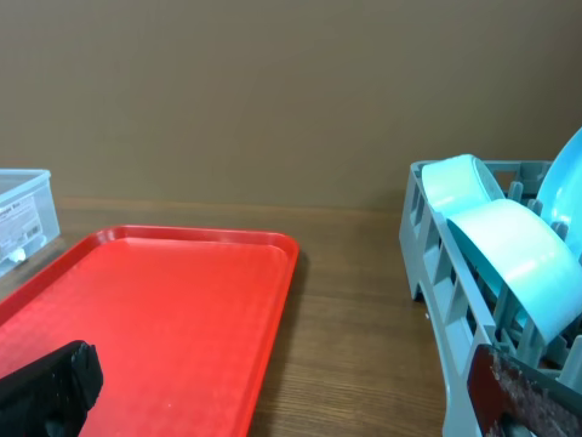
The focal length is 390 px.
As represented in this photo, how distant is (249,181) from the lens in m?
0.641

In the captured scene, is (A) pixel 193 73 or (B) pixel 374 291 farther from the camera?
(A) pixel 193 73

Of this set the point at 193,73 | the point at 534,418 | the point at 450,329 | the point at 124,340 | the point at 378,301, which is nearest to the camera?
the point at 534,418

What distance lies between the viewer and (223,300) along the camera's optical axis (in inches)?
16.54

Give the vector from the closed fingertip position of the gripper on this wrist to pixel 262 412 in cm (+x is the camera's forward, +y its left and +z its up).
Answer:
(20.5, 1.9, -11.4)

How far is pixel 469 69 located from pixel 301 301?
0.377m

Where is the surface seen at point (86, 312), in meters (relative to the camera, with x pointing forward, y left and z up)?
(0.408, 0.216, -0.099)

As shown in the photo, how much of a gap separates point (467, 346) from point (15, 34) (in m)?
0.745

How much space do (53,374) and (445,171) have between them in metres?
0.397

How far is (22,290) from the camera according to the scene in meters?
0.428

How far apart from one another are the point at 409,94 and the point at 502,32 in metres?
0.130

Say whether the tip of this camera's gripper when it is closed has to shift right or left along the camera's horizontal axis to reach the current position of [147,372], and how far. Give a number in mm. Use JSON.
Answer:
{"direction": "left", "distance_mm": 121}

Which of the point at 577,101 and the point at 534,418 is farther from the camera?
the point at 577,101

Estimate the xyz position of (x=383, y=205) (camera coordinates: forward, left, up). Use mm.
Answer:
(621, -145, 20)

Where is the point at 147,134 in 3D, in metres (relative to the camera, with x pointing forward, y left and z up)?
(0.635, 0.235, 0.138)

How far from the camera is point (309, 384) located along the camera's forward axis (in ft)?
1.059

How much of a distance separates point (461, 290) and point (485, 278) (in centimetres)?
6.0

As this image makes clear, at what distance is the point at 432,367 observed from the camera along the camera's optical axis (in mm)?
335

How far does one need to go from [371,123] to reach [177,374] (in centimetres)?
41.9

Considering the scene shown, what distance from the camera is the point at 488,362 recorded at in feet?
0.290

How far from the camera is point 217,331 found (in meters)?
0.377

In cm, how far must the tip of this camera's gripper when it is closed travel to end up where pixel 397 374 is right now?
26.8

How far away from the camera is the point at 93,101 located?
0.626 m

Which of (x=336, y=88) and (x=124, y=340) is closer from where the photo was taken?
(x=124, y=340)

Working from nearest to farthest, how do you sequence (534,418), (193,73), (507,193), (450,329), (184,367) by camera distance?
(534,418), (450,329), (184,367), (507,193), (193,73)

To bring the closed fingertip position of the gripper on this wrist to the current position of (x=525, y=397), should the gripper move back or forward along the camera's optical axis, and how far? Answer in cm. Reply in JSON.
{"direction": "back", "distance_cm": 2.0}

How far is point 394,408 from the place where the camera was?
30.0cm
